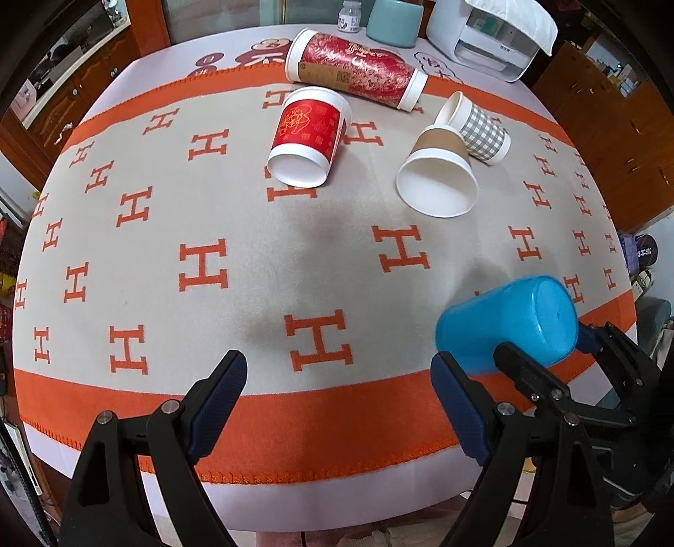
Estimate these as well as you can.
[request] How far off is pixel 166,189 from whoever took this picture?
A) 88.9 cm B) 22.0 cm C) 11.0 cm D) 44.3 cm
[reply] B
[request] Depth of pixel 303,430 from the viewer?
A) 31.6 cm B) 17.9 cm C) 55.9 cm
[reply] B
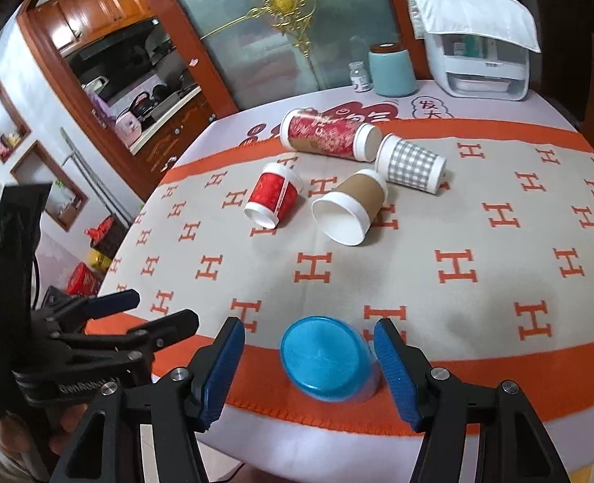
[request] How far off is pixel 348,123 from whoever took this picture?
A) 14.9 cm B) 38.9 cm C) 24.1 cm
[reply] B
[request] Depth of pixel 399,116 from the viewer?
A) 48.9 cm B) 28.7 cm
[reply] A
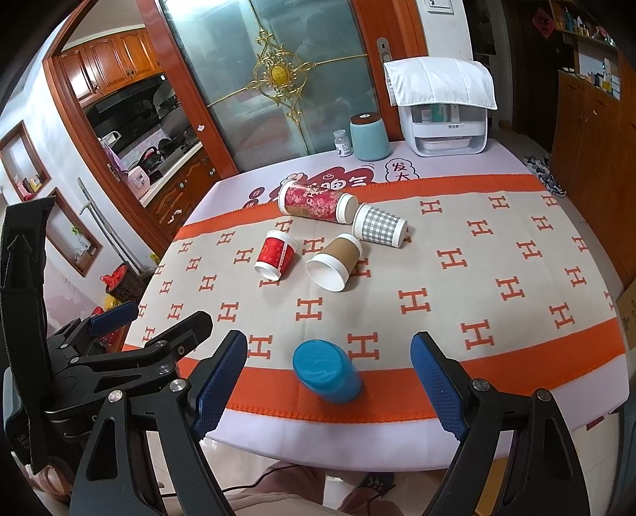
[request] How far off is pixel 495,324 from whoever took this picture?
A) 5.0 cm B) 16.9 cm C) 9.2 cm D) 31.0 cm
[reply] D
[request] Depth of pixel 162,359 from the viewer?
A) 5.4 cm B) 9.9 cm C) 1.6 cm D) 2.9 cm
[reply] B
